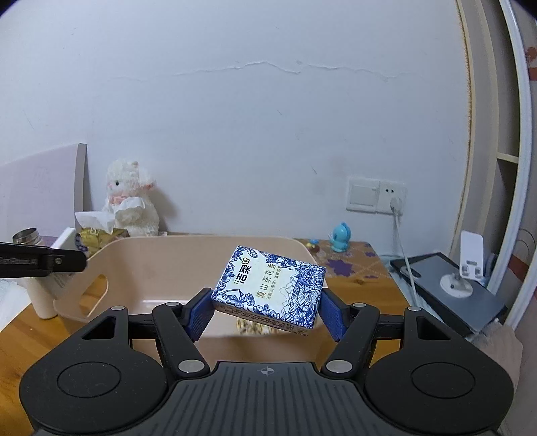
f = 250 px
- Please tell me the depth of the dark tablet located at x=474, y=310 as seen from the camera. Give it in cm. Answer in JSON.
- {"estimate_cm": 41.2}
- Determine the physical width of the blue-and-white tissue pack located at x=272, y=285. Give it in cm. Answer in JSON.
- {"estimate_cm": 5.7}
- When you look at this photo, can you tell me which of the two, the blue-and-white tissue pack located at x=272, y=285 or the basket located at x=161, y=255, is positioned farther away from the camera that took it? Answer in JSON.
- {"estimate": "basket"}
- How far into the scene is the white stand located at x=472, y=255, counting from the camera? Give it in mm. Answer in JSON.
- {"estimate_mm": 437}
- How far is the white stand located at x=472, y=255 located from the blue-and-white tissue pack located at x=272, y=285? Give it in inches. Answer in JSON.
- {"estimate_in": 22.1}
